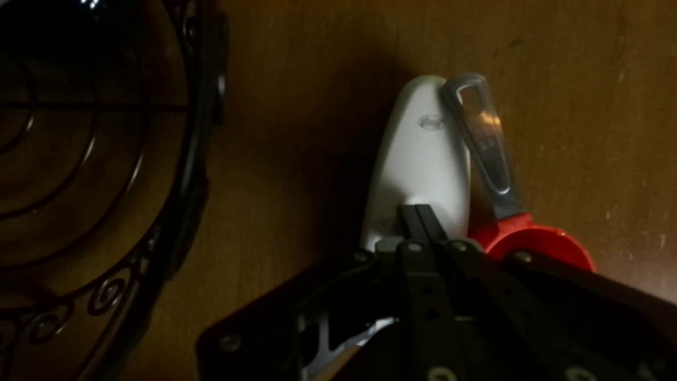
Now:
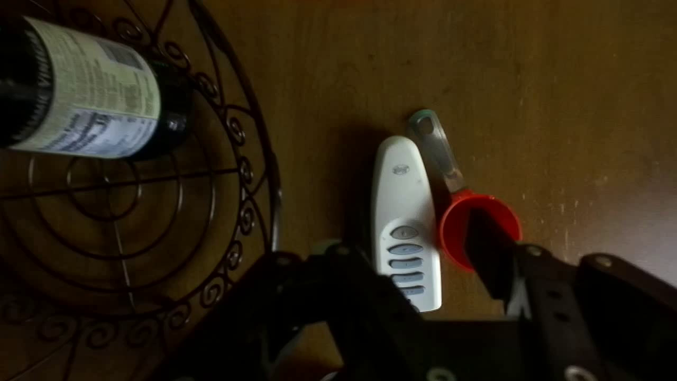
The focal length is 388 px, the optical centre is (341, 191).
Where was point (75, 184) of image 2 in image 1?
out of view
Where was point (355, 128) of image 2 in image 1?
[373, 77]
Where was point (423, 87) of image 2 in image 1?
[482, 31]
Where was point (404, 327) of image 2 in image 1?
on the gripper
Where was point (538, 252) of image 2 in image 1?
on the gripper
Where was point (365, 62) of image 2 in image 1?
out of view
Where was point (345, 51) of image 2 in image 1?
out of view
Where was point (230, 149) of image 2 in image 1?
[183, 78]
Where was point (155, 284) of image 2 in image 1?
[28, 268]
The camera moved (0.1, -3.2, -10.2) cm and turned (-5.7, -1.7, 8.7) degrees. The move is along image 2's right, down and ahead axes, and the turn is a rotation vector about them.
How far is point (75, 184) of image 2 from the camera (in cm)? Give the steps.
Match in image 1: out of view, so can't triangulate
Estimated depth: about 29.7 cm
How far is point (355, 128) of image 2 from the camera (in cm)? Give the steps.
Match in image 1: (373, 77)
Lens distortion: small
Corrected for the turn = (373, 77) rotated by (5.7, 1.7, -8.7) degrees = (365, 29)
Shift in y = 29 - 128 = -99 px
Pixels from centre = 29 - 191 = -162 px
Depth = (focal length * move down - pixels from centre * move ahead) / shift = (388 * (-3.2) - (-162) * (-10.2)) / (-99) = (-1241.6 - 1652.4) / (-99) = -2894 / (-99) = 29.2 cm
